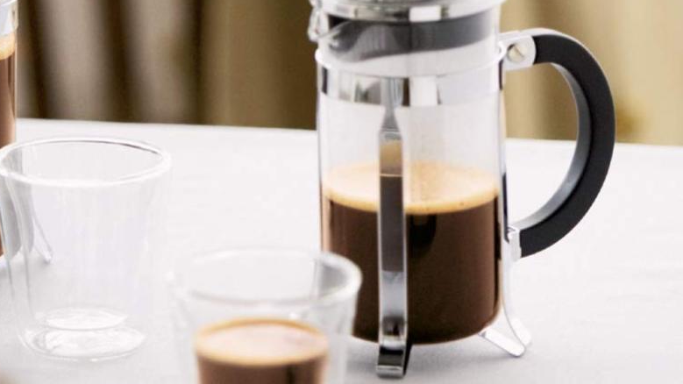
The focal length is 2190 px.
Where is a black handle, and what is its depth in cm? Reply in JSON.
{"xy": [586, 146], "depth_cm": 88.9}
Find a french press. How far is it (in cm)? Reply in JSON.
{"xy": [435, 131], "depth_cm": 85.0}
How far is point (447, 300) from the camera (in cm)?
85.4
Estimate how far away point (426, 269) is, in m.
0.847
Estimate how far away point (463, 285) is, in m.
0.855
